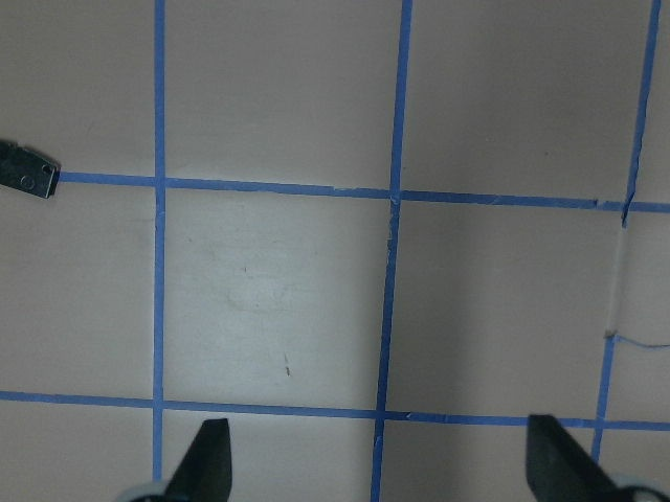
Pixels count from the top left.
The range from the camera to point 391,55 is 47.6 cm.
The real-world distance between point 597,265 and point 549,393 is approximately 14.8 cm.
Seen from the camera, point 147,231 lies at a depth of 49.7 cm.
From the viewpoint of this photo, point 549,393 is 52.6 cm away.
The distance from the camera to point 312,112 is 48.2 cm.
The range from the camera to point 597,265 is 50.7 cm.
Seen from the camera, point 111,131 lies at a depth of 48.2 cm.
